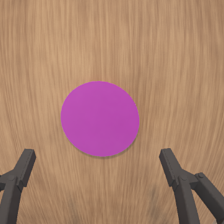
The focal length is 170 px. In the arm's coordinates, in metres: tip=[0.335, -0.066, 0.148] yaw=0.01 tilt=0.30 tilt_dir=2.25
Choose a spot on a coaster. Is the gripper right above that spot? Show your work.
Coaster: at (99, 118)
Where the gripper would land: (107, 127)
Error right in the picture ≈ -0.008 m
Error up in the picture ≈ 0.010 m
Picture right, in the arm's axes = (cos(yaw), sin(yaw)) = (cos(0.01), sin(0.01)) = (1.000, 0.010)
Picture up, in the arm's axes = (-sin(yaw), cos(yaw)) = (-0.010, 1.000)
Move = error right × picture right + error up × picture up = -0.008 × (1.000, 0.010) + 0.010 × (-0.010, 1.000) = (-0.008, 0.010) m
New position = tip + move = (0.335, -0.066) + (-0.008, 0.010) = (0.327, -0.056) m
Length of the move = √((-0.008)² + 0.010²) = 0.013 m
Lined up (within 0.02 m)? 0.013 < 0.02, so yes
